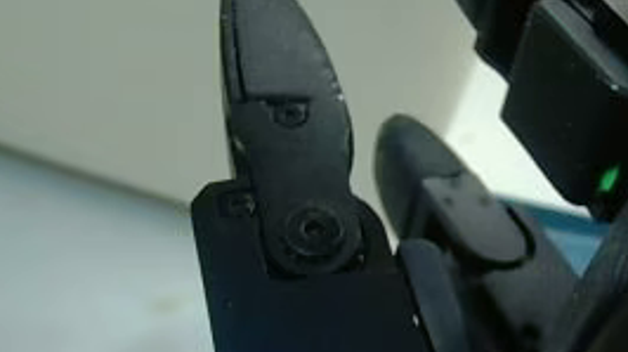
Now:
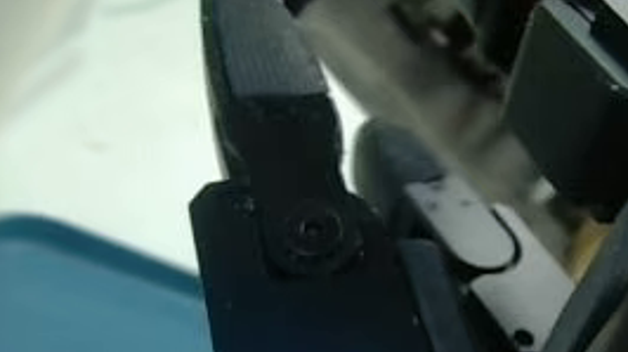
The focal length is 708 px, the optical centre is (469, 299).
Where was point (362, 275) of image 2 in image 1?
on the gripper
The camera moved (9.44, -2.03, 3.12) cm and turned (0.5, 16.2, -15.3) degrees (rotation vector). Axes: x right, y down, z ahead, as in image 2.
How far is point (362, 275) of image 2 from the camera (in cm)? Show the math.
Match in image 1: it moves with the camera, so can't triangulate
Depth by eye ~ 7.9 cm
